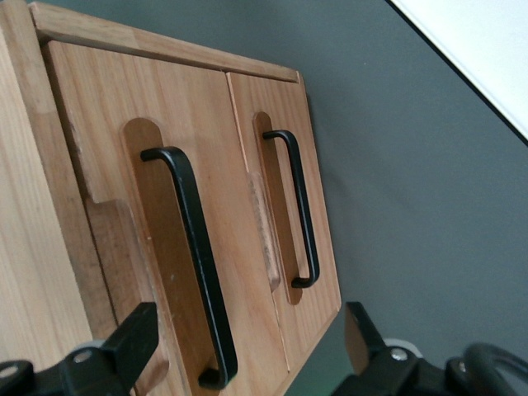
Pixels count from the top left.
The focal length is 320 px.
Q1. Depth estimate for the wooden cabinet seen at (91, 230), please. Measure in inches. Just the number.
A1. 6.8

